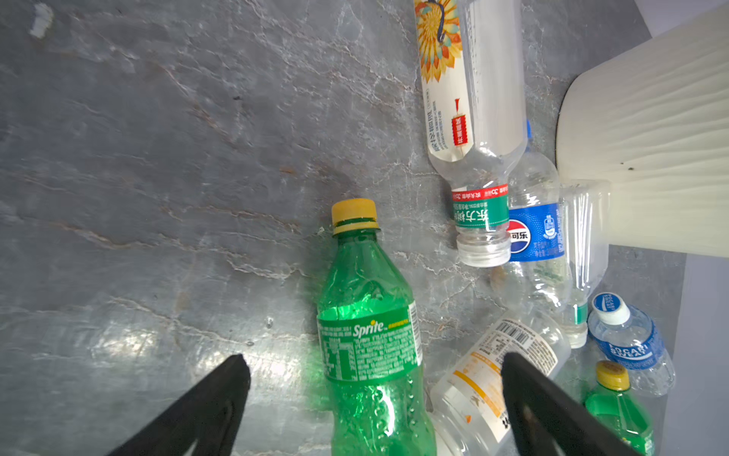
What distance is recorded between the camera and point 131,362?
134 millimetres

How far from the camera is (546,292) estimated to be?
20.9 cm

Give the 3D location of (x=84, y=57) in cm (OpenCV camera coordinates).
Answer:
(-13.9, -7.6, 12.5)

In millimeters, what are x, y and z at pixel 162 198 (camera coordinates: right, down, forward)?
(-112, -14, 139)

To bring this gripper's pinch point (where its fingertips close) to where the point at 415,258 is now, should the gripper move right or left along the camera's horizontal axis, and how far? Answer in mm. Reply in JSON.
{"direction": "right", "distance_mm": 40}

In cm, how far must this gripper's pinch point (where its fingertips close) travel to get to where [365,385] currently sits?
4.7

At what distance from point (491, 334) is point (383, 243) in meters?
0.13

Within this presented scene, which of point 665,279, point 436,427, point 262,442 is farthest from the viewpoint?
point 665,279

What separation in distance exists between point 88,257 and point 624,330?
1.596 feet

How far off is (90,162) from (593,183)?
1.179 ft

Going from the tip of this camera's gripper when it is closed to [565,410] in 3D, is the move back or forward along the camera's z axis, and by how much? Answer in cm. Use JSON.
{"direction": "back", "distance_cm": 3.0}

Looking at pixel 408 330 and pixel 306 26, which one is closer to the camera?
pixel 408 330

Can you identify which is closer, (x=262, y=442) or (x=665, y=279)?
(x=262, y=442)

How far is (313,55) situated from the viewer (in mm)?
176

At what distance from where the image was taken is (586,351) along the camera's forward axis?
353 mm

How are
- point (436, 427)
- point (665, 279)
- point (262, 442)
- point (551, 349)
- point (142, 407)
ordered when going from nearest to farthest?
point (142, 407)
point (262, 442)
point (436, 427)
point (551, 349)
point (665, 279)

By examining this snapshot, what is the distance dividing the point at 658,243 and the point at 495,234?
0.764ft

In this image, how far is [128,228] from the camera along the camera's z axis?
13.3 cm

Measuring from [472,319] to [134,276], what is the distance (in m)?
0.26

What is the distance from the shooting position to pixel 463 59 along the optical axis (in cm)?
16.5

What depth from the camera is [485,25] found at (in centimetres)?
16.4

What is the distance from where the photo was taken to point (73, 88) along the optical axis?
0.12m

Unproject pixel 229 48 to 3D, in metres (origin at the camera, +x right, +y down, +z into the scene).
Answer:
(-0.083, -0.098, 0.153)

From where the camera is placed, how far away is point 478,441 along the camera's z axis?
7.01 inches

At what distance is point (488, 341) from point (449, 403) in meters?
0.06

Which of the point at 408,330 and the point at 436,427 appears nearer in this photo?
the point at 408,330

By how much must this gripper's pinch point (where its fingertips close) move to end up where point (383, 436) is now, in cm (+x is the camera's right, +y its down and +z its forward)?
(0.8, 5.1, 3.9)
